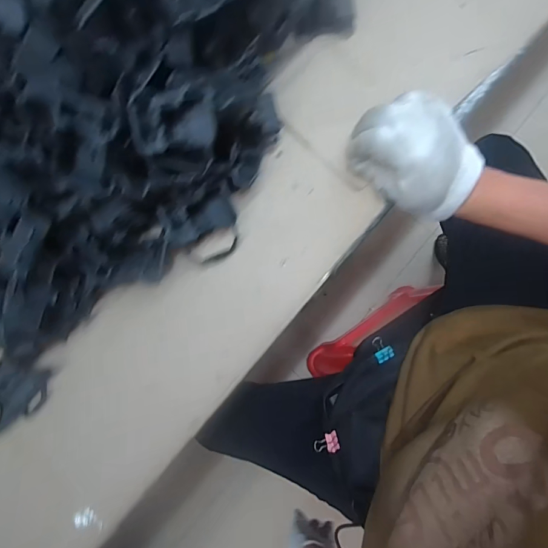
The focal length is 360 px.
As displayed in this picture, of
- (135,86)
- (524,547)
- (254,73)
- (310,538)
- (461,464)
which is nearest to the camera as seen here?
(524,547)

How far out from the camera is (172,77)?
0.32 m

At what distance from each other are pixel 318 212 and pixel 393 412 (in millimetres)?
224

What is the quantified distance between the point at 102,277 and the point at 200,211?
113 mm

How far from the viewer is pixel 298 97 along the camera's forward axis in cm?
41.5

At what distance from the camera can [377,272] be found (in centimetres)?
108.8

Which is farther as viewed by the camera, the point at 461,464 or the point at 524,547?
the point at 461,464

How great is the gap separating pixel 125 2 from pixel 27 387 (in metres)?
0.34

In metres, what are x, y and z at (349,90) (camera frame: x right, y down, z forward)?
(0.087, -0.214, 0.430)

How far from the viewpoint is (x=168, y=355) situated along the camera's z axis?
1.143ft

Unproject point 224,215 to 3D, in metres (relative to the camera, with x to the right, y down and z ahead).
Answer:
(-0.052, -0.060, 0.378)

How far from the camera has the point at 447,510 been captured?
8.79 inches

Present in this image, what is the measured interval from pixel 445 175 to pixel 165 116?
27.1cm

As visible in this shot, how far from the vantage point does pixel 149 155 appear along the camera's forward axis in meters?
0.31

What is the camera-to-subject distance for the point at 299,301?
0.37m

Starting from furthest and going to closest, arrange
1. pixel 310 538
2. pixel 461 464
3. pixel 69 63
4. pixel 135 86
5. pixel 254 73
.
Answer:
pixel 310 538, pixel 254 73, pixel 135 86, pixel 69 63, pixel 461 464

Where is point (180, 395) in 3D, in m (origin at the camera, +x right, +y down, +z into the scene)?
(-0.089, 0.114, 0.339)

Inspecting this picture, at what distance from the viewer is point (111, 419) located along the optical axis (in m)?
0.35

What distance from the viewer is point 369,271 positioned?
1083 millimetres

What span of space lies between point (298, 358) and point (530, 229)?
75.6 cm

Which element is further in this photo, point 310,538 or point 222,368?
point 310,538

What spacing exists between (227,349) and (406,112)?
0.28 m

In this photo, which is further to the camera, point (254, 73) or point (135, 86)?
point (254, 73)
